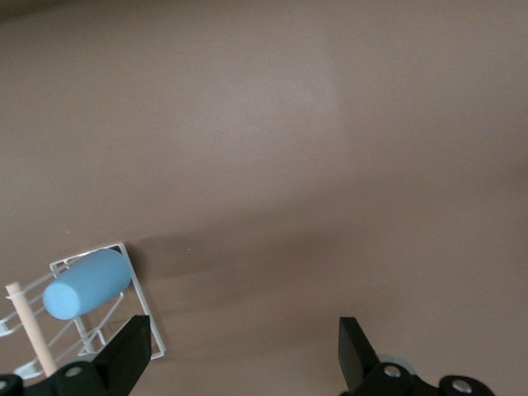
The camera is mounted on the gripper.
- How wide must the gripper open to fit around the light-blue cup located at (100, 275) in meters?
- ~0.072 m
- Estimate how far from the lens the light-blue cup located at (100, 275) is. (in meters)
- ~0.475 m
